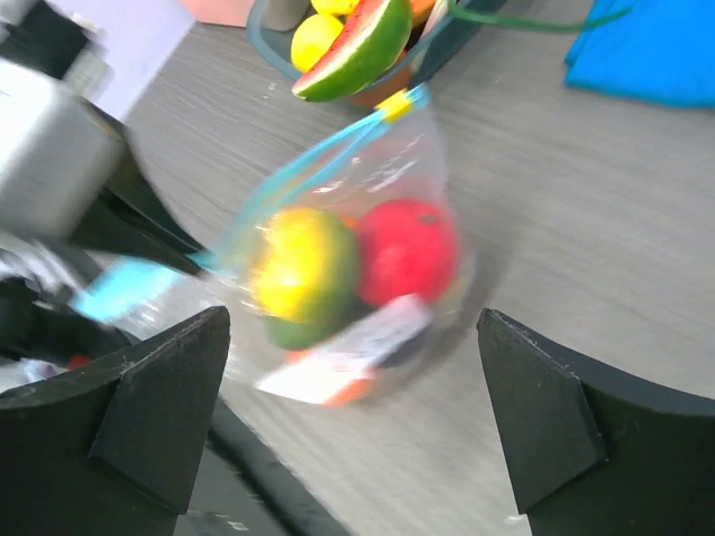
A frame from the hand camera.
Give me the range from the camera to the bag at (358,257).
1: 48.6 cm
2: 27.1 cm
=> 2: 27.1 cm
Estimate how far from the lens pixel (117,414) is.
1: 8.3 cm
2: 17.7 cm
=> 1: 8.3 cm
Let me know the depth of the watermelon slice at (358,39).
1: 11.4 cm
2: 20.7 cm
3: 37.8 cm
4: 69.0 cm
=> 3: 37.8 cm
